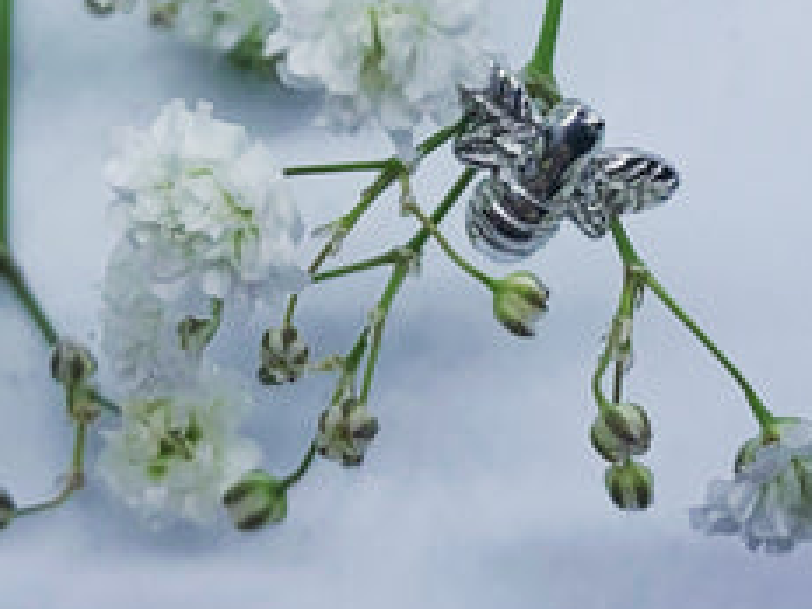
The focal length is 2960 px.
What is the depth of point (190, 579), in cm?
14.1
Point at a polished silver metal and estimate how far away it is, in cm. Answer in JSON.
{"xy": [547, 169], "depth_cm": 13.1}
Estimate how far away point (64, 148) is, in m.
0.152
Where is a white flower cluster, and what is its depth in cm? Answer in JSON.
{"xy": [183, 299], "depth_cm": 12.7}
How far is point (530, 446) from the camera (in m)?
0.146
